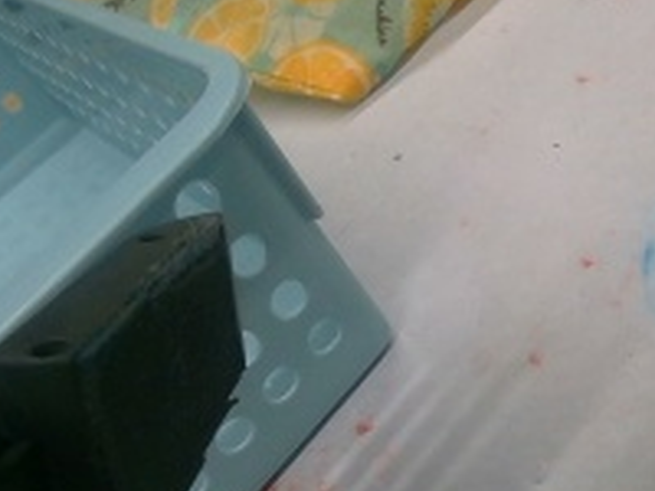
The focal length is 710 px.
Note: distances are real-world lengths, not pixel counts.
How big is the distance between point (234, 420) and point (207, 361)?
68 mm

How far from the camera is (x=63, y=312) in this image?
8.1 centimetres

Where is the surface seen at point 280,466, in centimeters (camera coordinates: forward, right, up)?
(17.4, -1.1, -5.4)

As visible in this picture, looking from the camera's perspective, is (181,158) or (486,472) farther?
(486,472)

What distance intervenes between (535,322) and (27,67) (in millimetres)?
274

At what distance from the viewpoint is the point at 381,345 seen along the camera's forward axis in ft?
0.590

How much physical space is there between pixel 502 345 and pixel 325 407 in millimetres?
46

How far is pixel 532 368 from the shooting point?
15.7 cm

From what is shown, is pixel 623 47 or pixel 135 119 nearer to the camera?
pixel 623 47

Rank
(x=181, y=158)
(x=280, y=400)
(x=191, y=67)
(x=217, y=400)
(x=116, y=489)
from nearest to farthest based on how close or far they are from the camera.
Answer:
(x=116, y=489)
(x=217, y=400)
(x=181, y=158)
(x=191, y=67)
(x=280, y=400)

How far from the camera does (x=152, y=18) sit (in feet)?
1.110

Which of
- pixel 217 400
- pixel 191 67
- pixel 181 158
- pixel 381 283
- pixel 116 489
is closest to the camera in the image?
pixel 116 489

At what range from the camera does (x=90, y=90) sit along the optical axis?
0.868 feet

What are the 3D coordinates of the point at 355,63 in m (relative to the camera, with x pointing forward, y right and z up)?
(0.260, 0.011, 0.064)

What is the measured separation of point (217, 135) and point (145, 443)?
5.8cm

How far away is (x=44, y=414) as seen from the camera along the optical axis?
7.3cm

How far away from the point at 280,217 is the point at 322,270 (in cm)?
1.8

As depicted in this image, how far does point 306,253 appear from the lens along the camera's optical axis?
15.5 cm

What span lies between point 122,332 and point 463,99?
179 millimetres

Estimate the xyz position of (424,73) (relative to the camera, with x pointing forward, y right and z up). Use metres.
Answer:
(0.256, 0.035, 0.061)

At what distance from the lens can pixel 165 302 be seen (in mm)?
87

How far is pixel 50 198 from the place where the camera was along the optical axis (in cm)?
33.8
